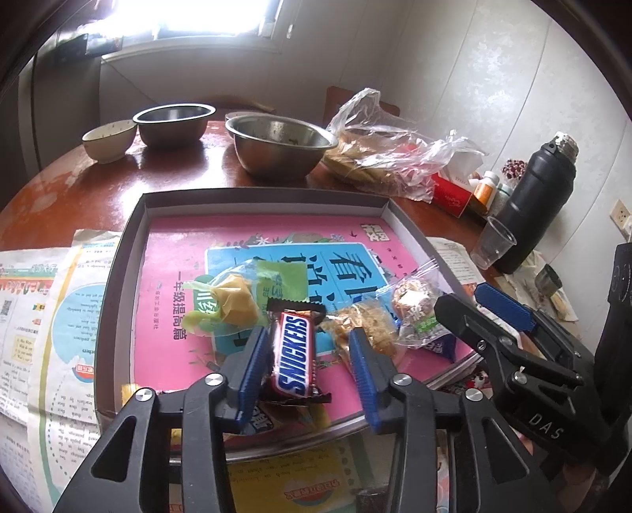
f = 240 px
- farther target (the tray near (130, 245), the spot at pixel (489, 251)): The spot at pixel (489, 251)
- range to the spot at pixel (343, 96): 92.7 cm
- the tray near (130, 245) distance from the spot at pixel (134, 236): 1.3 cm
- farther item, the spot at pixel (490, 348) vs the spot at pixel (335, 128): The spot at pixel (335, 128)
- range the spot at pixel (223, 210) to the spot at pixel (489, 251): 39.2 cm
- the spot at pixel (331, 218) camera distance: 28.8 cm
